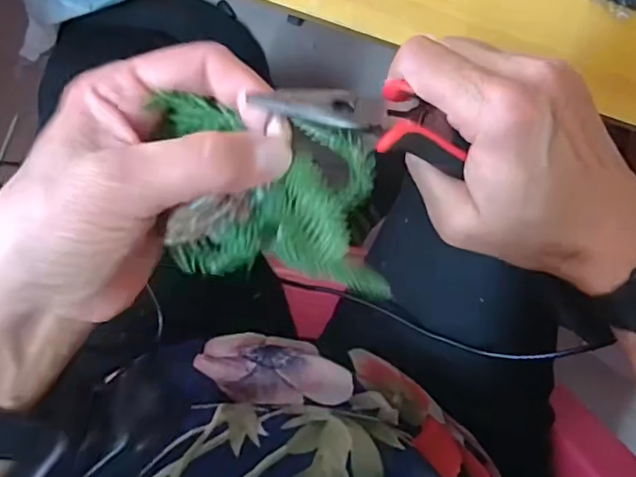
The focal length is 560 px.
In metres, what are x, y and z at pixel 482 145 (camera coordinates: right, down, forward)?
(0.062, -0.035, 0.199)

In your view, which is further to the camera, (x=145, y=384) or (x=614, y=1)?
(x=614, y=1)

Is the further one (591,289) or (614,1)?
(614,1)

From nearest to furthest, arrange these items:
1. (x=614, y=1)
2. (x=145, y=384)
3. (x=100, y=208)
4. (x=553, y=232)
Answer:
1. (x=100, y=208)
2. (x=553, y=232)
3. (x=145, y=384)
4. (x=614, y=1)

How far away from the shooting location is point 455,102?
0.198 meters

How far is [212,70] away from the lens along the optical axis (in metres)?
0.200

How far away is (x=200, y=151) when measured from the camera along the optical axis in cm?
18.3

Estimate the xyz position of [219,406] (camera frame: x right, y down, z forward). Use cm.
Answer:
(-5.0, 8.8, 32.5)

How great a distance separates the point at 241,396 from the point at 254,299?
135mm

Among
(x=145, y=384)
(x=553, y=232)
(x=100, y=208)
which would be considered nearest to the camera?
(x=100, y=208)

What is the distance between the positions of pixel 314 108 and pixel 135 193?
6.3cm

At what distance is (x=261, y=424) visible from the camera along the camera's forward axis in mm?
306

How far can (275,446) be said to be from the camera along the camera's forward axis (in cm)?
29.6

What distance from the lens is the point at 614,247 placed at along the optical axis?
20.4cm

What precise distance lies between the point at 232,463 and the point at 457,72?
0.212m

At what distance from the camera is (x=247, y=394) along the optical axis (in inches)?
13.83

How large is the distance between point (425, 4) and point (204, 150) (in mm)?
198

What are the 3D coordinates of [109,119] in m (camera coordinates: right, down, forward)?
(-0.070, -0.042, 0.198)

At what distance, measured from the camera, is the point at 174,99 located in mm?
207

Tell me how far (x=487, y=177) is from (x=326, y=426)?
0.165 metres

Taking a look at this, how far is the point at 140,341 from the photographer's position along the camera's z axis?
1.420ft
